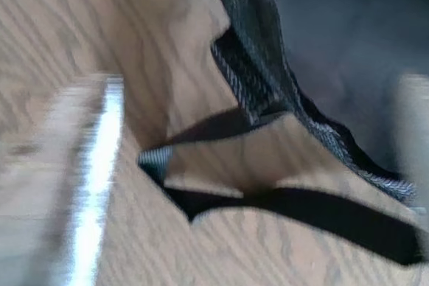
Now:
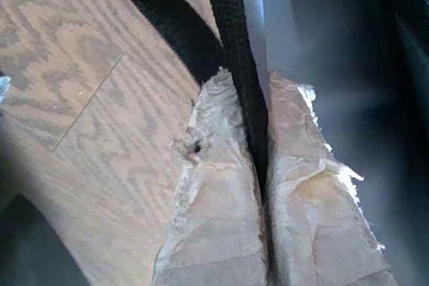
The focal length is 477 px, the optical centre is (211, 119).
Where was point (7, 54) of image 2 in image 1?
out of view
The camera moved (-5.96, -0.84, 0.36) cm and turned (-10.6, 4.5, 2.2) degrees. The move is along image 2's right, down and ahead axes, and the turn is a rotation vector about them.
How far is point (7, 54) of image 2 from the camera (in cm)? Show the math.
Match in image 1: out of view, so can't triangulate
Depth by eye: about 35.5 cm
